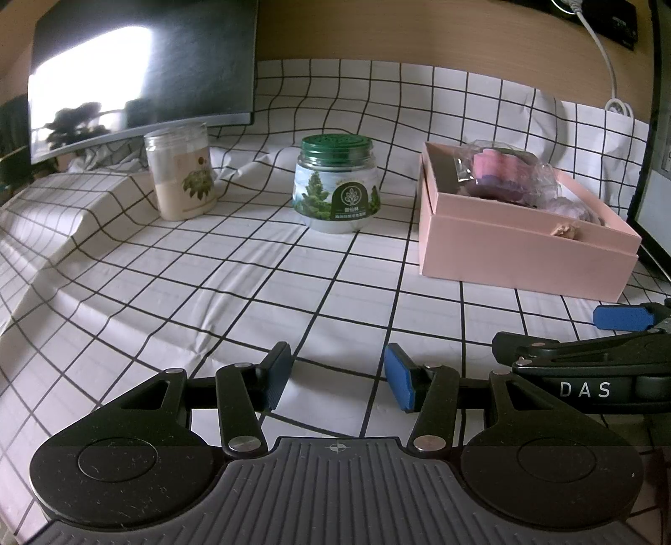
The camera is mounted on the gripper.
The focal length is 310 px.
Of the pair the surface at column 309, row 234 and the green lid at column 337, row 148, the one farther out is the surface at column 309, row 234.
By my estimate, the surface at column 339, row 35 is 0.361m from the camera.
Along the camera's viewing axis, the surface at column 104, row 255 is 0.259m out.
The distance from the camera to the surface at column 598, row 242 comes out to 0.182m.
The depth of the surface at column 113, row 182 is 0.319m.
The surface at column 320, row 122 is at a depth of 0.386m.
